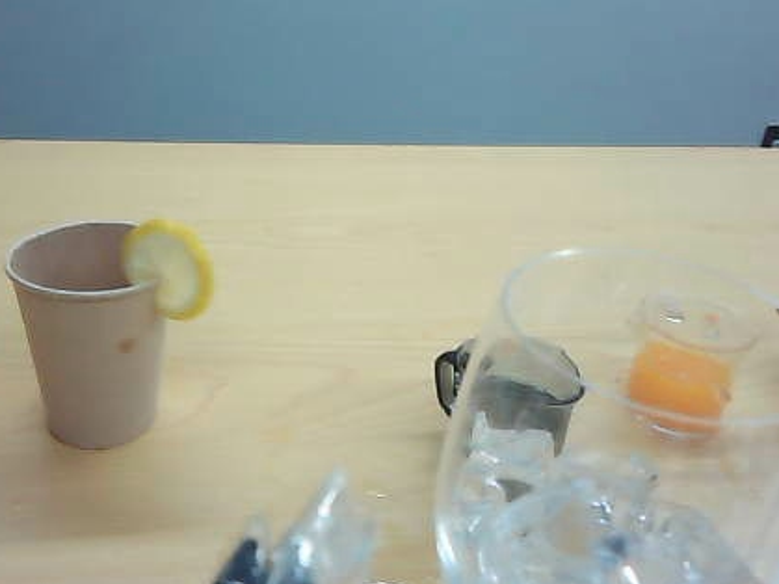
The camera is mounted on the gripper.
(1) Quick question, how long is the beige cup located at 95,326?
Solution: about 11.1 centimeters
